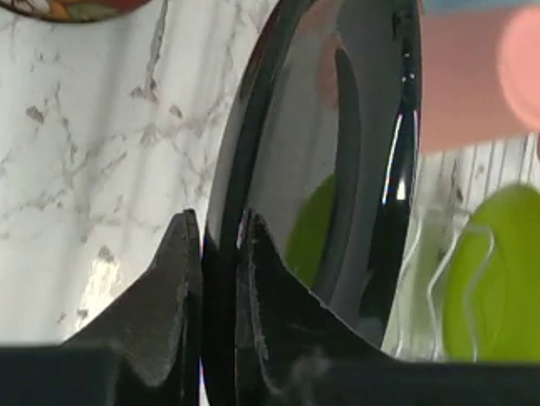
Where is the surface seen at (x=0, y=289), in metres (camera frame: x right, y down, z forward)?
(-0.139, 0.044, 0.335)

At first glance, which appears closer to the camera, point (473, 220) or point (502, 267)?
point (502, 267)

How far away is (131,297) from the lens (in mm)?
97

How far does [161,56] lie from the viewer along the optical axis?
1.209 ft

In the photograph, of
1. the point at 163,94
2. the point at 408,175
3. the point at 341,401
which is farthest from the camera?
the point at 163,94

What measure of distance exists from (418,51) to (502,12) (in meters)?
0.110

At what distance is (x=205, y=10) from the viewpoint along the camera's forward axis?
380 mm

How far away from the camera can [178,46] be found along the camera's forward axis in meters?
0.373

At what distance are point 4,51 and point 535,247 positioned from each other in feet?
0.974

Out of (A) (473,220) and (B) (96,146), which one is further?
(A) (473,220)

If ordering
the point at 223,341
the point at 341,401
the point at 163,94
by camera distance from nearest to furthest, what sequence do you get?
1. the point at 341,401
2. the point at 223,341
3. the point at 163,94

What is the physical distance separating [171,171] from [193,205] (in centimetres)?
2.4

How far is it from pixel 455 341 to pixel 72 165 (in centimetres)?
25.3

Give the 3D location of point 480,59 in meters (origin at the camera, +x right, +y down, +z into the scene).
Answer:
(0.095, -0.065, 0.298)

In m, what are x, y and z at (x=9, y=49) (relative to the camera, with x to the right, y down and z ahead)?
(-0.135, -0.079, 0.327)

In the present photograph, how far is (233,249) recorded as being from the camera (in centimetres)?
11.9

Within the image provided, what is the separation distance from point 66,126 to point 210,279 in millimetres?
261

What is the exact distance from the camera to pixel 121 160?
0.362m

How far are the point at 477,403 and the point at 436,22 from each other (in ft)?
1.039

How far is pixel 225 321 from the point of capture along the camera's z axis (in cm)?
10.5

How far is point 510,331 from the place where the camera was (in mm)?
359

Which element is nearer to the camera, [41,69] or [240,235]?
[240,235]

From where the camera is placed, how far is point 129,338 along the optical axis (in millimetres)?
82
